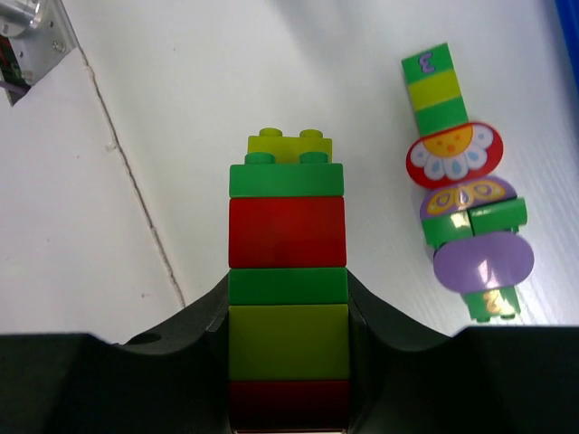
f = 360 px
If you cut the photo vertically between the yellow brick seen at column 439, row 88 and the green brick seen at column 278, row 343, would the green brick seen at column 278, row 343 be on the left-hand piece?
yes
Suppose the image is cut down the middle and the two halves trade places. Would the yellow brick seen at column 439, row 88 then sit in the left-hand half?
yes
If this image were a map with north pointing up, which of the yellow brick seen at column 439, row 88 or the green brick seen at column 278, row 343 would lie further north?
the yellow brick
